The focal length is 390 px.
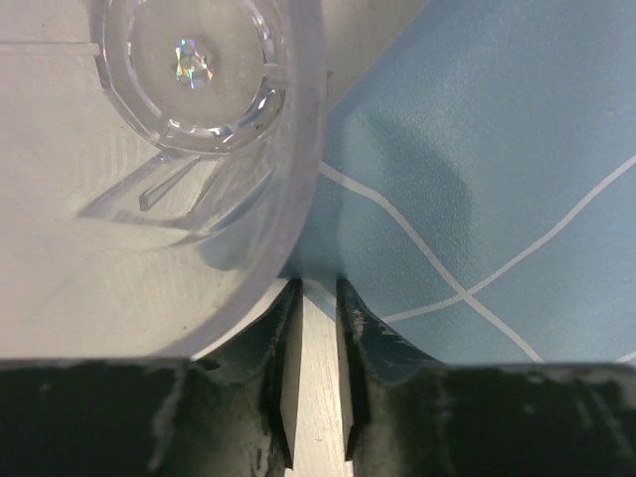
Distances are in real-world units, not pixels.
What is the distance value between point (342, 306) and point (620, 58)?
0.352ft

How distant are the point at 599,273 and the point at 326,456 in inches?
5.85

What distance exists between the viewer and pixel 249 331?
95 mm

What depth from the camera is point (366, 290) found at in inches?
5.72

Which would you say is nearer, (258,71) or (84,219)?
(258,71)

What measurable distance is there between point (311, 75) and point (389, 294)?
81 millimetres

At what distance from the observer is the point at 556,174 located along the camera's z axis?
0.124 metres

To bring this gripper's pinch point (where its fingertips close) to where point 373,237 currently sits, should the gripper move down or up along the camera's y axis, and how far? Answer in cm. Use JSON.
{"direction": "up", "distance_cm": 1.9}

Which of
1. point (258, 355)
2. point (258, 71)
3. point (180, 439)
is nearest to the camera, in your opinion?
point (180, 439)

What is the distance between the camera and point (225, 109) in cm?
11.7

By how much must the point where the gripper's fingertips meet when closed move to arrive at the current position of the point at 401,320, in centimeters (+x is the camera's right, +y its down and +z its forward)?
(3.3, 1.3, 0.1)

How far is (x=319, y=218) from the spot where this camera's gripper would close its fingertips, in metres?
0.030

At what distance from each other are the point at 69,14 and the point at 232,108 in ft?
0.172

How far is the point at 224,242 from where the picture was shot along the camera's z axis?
5.36 inches

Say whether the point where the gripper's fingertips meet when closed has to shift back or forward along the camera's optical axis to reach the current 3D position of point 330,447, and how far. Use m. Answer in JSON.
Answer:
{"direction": "forward", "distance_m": 0.041}

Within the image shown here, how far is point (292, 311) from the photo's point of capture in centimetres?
12.3

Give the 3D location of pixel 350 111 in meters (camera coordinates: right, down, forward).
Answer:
(0.008, -0.038, 0.116)

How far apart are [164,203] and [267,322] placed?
2.35 inches

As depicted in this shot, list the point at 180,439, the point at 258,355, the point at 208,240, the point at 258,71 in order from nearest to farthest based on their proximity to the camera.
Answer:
1. the point at 180,439
2. the point at 258,355
3. the point at 258,71
4. the point at 208,240

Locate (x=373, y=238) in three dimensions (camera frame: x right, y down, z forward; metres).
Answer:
(0.017, 0.000, 0.136)

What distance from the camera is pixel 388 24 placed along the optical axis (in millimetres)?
107

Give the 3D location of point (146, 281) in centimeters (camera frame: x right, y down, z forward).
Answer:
(-6.7, 1.7, 14.6)

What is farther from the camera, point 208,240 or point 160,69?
point 208,240

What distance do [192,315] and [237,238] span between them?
1.60 inches

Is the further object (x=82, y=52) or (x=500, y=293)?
(x=500, y=293)

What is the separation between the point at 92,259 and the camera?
0.144 metres

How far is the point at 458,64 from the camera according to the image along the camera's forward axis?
11.0 cm
